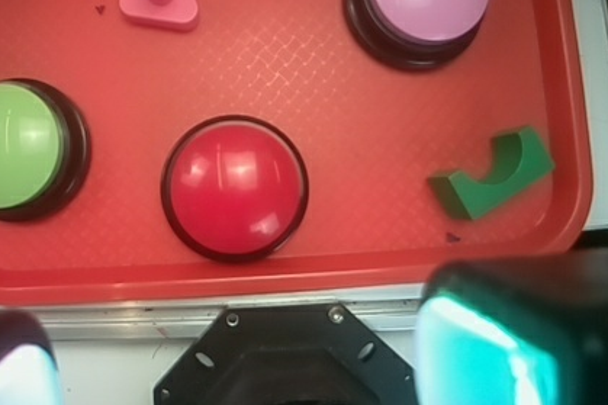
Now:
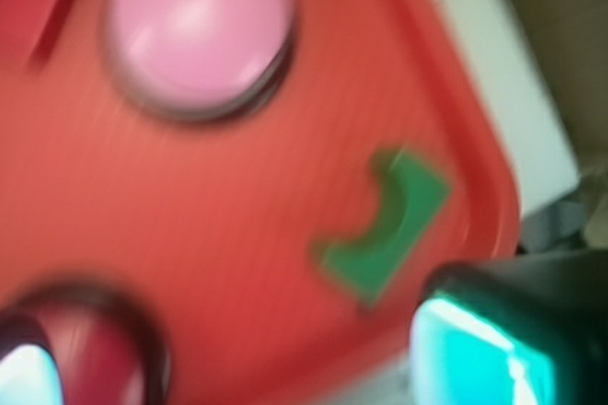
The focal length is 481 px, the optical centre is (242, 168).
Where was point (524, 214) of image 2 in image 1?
[588, 223]
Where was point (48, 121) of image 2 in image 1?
[284, 17]
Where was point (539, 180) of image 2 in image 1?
[604, 206]
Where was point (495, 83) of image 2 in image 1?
[594, 125]
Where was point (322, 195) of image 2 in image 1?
[451, 147]
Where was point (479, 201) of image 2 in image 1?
[558, 198]
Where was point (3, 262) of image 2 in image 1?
[213, 96]
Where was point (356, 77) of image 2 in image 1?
[503, 78]
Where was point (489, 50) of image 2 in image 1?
[598, 101]
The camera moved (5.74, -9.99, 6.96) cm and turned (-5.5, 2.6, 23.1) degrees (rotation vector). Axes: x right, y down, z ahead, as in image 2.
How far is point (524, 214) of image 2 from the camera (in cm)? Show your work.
In image 1: (588, 223)
Lens distortion: too large to triangulate
Depth ~ 23.3 cm
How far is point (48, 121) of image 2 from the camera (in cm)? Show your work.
In image 1: (284, 17)
Lens distortion: small
Without the rotation = (284, 17) rotated by (5.5, -2.6, -23.1) degrees = (190, -34)
Shift in y = -34 - 121 = -155 px
Pixels from centre = -34 - 168 = -202 px
Depth = (focal length * move down - pixels from centre * move ahead) / shift = (481 * (-9.99) - (-202) * 6.96) / (-155) = (-4805.19 - (-1405.92)) / (-155) = -3399.27 / (-155) = 21.9 cm
